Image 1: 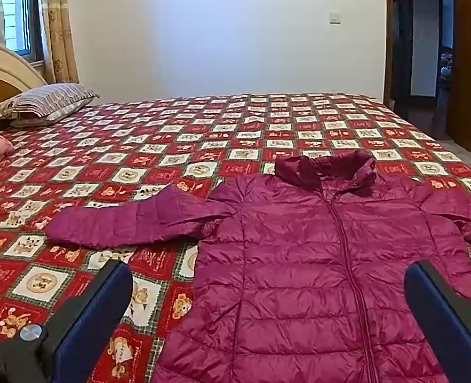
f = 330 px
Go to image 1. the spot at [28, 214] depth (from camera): 25 inches
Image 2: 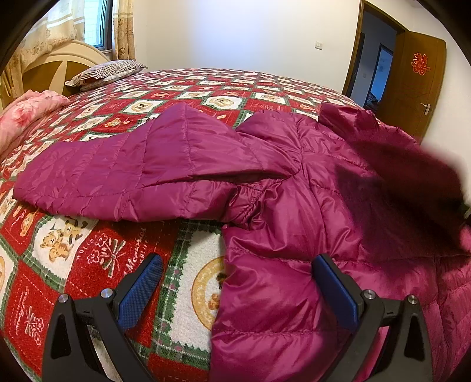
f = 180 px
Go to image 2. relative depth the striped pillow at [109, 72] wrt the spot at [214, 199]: 24 inches
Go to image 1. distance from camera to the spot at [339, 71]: 93 inches
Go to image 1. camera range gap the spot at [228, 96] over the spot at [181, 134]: 22 inches
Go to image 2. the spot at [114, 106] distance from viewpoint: 13 inches
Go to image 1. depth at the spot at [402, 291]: 15 inches
